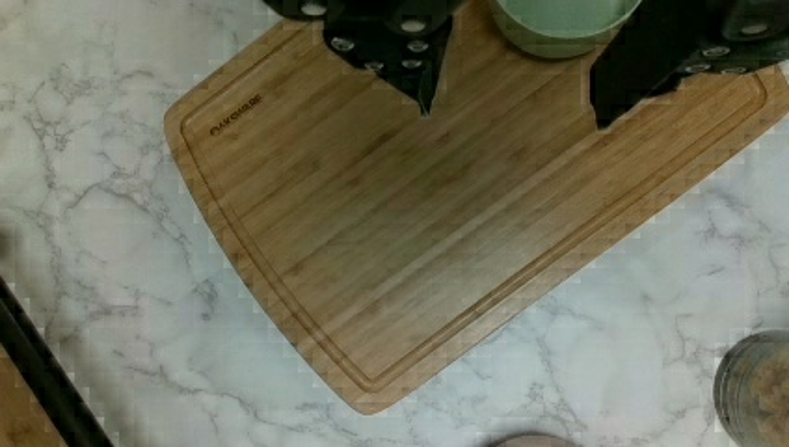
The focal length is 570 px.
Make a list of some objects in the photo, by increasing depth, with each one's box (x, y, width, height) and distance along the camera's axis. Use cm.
- glass jar: [713, 330, 76, 117]; 38.3 cm
- wooden cutting board: [0, 346, 65, 101]; 40.6 cm
- wooden cutting board: [166, 0, 623, 413]; 44.6 cm

